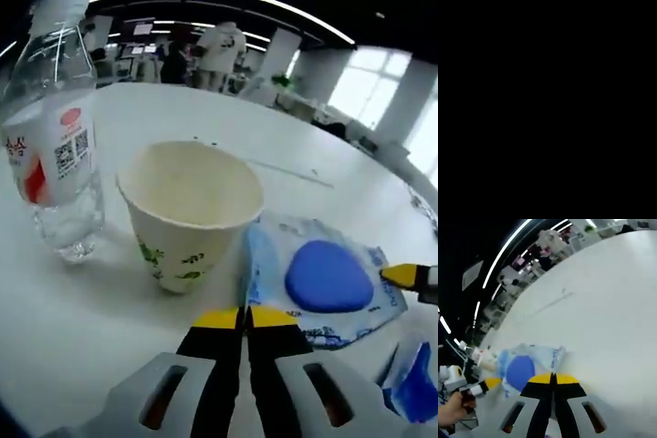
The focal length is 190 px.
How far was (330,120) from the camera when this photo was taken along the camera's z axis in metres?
2.322

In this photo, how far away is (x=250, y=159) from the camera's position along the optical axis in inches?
11.68

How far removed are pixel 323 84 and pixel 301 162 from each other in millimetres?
4888

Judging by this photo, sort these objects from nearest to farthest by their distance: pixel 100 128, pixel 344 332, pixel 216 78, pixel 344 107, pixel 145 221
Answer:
pixel 145 221 < pixel 344 332 < pixel 100 128 < pixel 216 78 < pixel 344 107

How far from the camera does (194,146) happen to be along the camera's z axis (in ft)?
0.361

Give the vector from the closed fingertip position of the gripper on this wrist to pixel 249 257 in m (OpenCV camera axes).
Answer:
(0.015, -0.023, 0.032)

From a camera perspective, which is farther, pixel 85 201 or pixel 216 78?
pixel 216 78

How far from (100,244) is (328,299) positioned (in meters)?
0.195

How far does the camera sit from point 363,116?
7.376 ft

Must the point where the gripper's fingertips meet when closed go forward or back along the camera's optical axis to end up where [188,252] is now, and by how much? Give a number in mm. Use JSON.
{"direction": "back", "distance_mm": 41}

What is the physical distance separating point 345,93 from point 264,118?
381.7 cm

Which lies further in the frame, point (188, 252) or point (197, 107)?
point (197, 107)

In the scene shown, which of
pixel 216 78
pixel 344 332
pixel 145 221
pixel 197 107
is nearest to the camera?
pixel 145 221

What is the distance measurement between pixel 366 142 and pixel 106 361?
8.972 feet

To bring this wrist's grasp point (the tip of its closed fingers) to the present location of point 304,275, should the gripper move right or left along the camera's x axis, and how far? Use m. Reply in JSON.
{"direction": "right", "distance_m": 0.060}

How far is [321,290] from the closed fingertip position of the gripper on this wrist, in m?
0.077

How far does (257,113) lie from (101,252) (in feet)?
2.049

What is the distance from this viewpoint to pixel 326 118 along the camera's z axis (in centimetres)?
220.3

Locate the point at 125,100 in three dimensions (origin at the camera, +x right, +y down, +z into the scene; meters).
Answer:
(-0.267, -0.326, 0.419)

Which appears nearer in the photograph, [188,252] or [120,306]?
[188,252]

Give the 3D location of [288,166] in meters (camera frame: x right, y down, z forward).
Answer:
(0.120, -0.093, 0.318)

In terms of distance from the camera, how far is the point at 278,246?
0.166m

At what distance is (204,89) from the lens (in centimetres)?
208.8

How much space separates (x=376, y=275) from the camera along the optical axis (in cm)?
16.7

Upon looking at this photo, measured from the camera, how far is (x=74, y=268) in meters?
0.116

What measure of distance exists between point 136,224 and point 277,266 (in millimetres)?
116

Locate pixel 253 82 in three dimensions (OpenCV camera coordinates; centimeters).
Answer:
(26.0, -117.1, 134.2)
